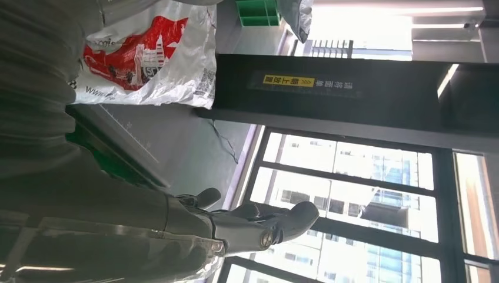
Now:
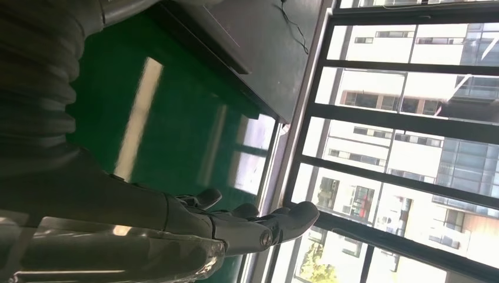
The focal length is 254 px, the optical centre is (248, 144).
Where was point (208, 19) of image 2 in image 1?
[125, 137]
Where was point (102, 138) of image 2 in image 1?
out of view
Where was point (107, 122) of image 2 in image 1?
out of view
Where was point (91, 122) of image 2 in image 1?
out of view
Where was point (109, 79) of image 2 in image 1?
out of view
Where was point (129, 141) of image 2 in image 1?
out of view
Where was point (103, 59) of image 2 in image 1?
out of view
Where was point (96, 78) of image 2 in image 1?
out of view
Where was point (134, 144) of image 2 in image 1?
out of view
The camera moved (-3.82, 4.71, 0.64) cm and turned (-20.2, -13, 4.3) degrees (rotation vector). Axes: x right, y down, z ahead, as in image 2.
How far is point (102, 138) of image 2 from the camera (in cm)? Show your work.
In image 1: out of view, so can't triangulate
Depth ~ 32.3 cm
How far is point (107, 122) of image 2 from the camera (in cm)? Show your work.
In image 1: out of view, so can't triangulate
Depth ~ 32.5 cm
